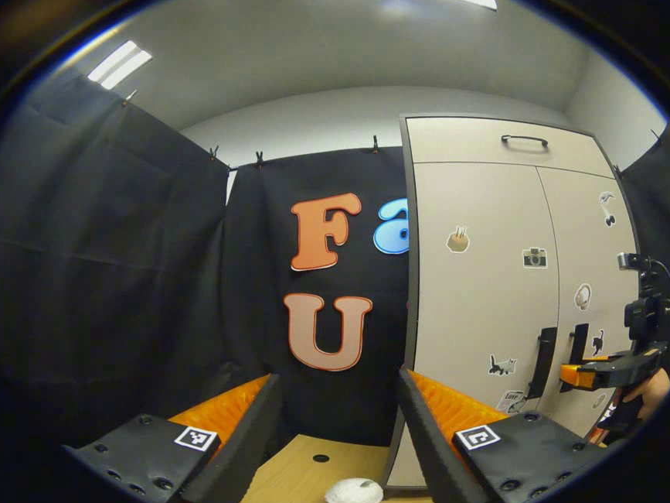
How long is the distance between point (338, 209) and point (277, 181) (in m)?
0.33

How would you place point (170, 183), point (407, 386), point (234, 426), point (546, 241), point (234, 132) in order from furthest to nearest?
point (234, 132)
point (170, 183)
point (546, 241)
point (407, 386)
point (234, 426)

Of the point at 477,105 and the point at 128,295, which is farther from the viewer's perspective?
the point at 477,105

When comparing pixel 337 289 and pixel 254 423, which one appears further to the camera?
pixel 337 289

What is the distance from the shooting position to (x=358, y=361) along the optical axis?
29.42 inches

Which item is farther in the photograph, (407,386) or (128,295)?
(128,295)

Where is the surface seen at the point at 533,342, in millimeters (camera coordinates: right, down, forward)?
(322, 162, 276)

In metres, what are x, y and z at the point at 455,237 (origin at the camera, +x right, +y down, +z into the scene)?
(0.196, -0.027, 0.368)

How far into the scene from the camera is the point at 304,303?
82.4 centimetres

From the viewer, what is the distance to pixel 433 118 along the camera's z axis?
45.1 centimetres

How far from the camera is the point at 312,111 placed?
2040 millimetres

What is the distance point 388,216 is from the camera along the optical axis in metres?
0.84

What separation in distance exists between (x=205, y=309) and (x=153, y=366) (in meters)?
0.29

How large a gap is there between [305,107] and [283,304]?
2222 millimetres

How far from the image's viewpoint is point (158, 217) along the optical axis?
0.59m

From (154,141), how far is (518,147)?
990 mm

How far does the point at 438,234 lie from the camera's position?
14.90 inches

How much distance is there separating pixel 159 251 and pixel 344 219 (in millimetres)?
620

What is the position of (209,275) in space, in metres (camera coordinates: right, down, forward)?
(-0.434, 0.091, 0.769)

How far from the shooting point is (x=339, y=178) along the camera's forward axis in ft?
3.05

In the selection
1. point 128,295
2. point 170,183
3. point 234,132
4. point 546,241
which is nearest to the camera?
point 546,241

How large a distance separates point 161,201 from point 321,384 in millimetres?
876

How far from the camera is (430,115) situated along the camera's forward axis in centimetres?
46.3
